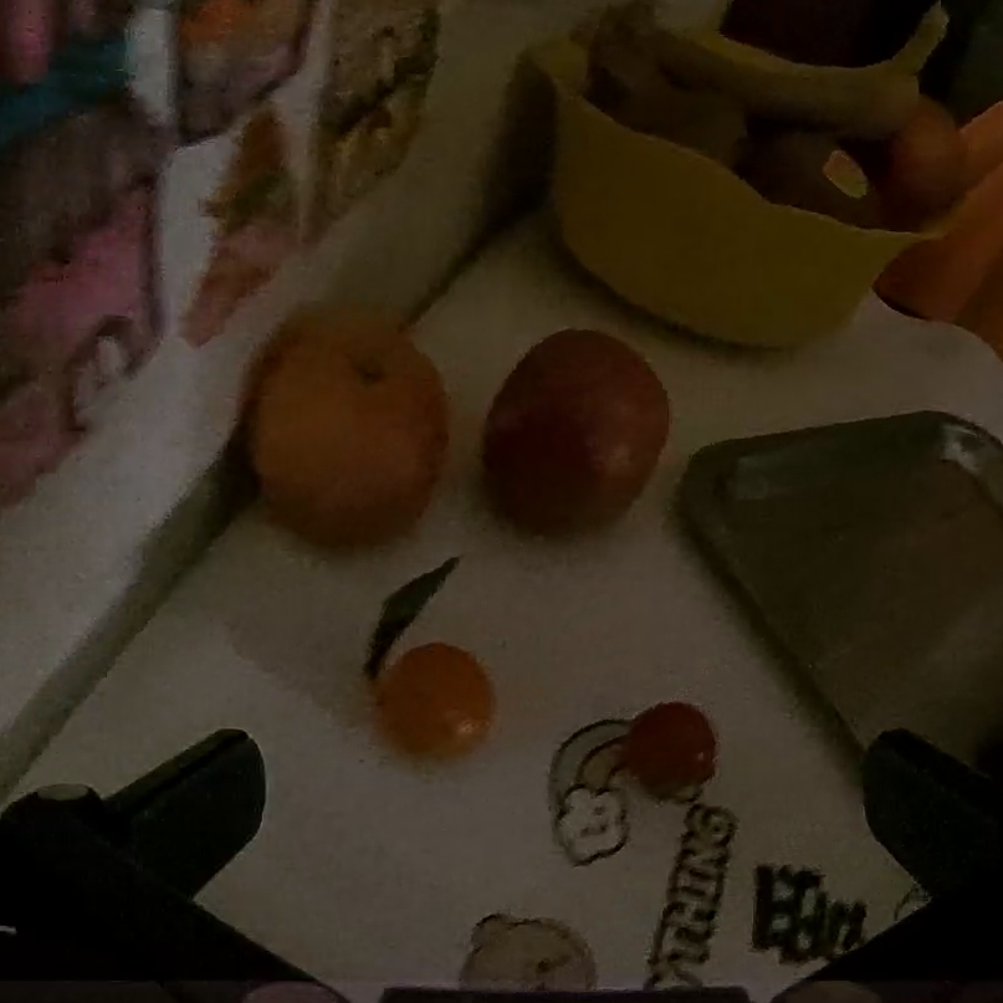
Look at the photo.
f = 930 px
How wide must the gripper open to fit around the red apple at x=576, y=430? Don't use digits.

six centimetres

Can you tell me which is farther away, the red apple at x=576, y=430 or the yellow bowl at x=704, y=244?

the yellow bowl

Find the distance between the orange-toned apple at x=349, y=430 and the little red fruit at x=673, y=741. Don't use digits.

thirteen centimetres

What is the Euclidean distance between the leaf at x=412, y=610 and the metal tray at x=878, y=554? Don't use digits.

twenty-one centimetres

Of the small orange at x=433, y=697 and the metal tray at x=878, y=554, which sits deeper in the scene?

the metal tray

For a 3 centimetres opening, is the orange-toned apple at x=349, y=430 narrow enough?

no

